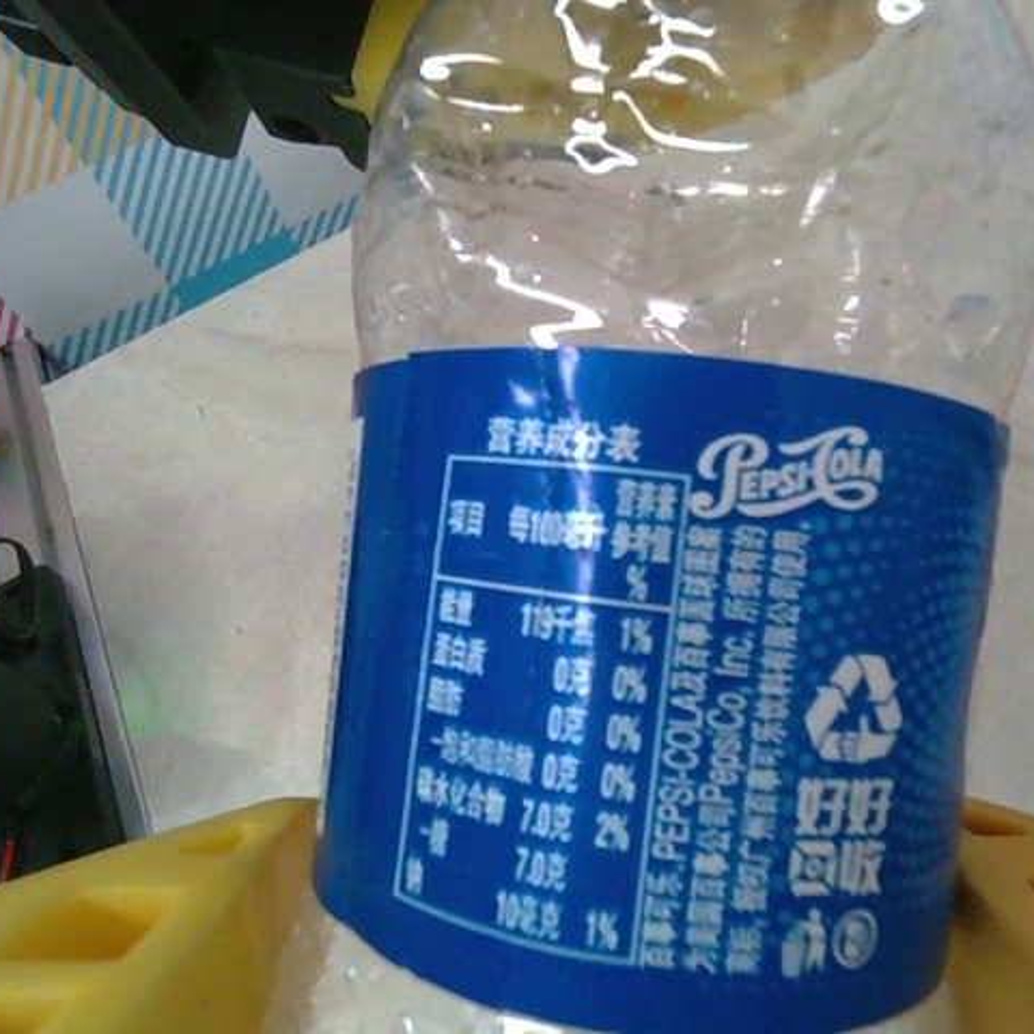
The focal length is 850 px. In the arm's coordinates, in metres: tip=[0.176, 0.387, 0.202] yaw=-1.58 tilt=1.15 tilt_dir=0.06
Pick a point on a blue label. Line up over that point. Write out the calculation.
Blue label: pixel (658, 647)
Where the gripper would land: (595, 839)
Offset right in the image ≈ 0.012 m
Offset up in the image ≈ -0.006 m (measured parallel to the ground, though from here the point appears above the landing spot)
Image right, in the arm's axes = (cos(yaw), sin(yaw)) = (cos(-1.58), sin(-1.58)) = (-0.009, -1.000)
Image up, in the arm's axes = (-sin(yaw), cos(yaw)) = (1.000, -0.009)
Move = offset right * image right + offset up * image up = 0.012 * (-0.009, -1.000) + (-0.006) * (1.000, -0.009) = (-0.006, -0.012) m
Goal = tip + move = (0.176, 0.387) + (-0.006, -0.012) = (0.170, 0.375) m
Length of the move = sqrt((-0.006)^2 + (-0.012)^2) = 0.013 m
Lined up to begin with (within 0.02 m)? 0.013 < 0.02, so yes
